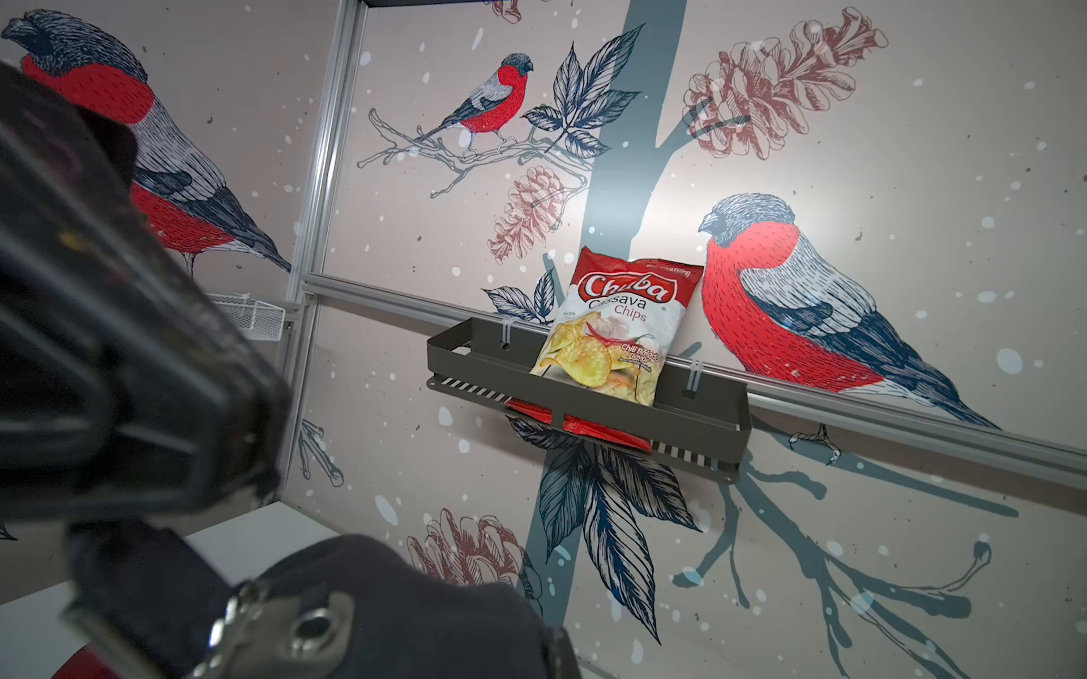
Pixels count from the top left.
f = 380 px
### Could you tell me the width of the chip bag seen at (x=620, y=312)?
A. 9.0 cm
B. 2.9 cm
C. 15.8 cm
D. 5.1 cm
C

